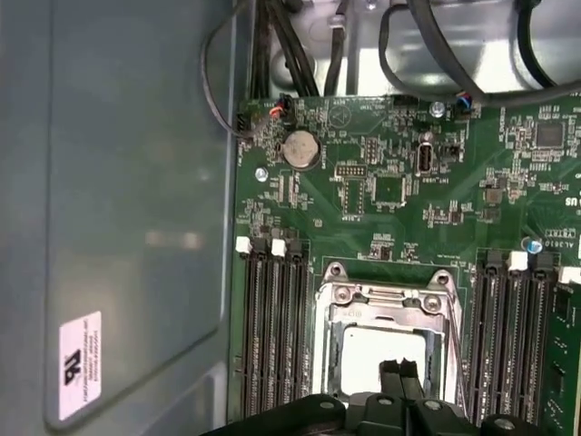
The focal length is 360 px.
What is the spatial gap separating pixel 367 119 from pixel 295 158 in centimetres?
4.3

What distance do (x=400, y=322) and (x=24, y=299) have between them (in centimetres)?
15.7

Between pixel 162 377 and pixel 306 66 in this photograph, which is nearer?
pixel 162 377

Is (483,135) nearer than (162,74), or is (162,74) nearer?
(162,74)

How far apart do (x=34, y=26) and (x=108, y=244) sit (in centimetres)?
6.4

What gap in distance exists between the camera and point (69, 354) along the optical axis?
0.106m

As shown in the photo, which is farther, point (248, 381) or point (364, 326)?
point (248, 381)

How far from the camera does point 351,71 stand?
202mm

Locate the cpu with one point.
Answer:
(363,355)

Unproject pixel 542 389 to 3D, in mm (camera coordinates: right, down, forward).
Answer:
(122, 79, 171)

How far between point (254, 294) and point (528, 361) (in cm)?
14.2

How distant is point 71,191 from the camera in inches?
4.07

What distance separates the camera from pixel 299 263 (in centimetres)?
19.3

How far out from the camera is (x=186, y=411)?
179mm

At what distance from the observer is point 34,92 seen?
0.091 meters

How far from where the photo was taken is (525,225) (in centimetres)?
17.3

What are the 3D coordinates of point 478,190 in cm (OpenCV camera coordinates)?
(9.4, -1.7, 17.8)

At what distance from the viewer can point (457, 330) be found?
0.181 m
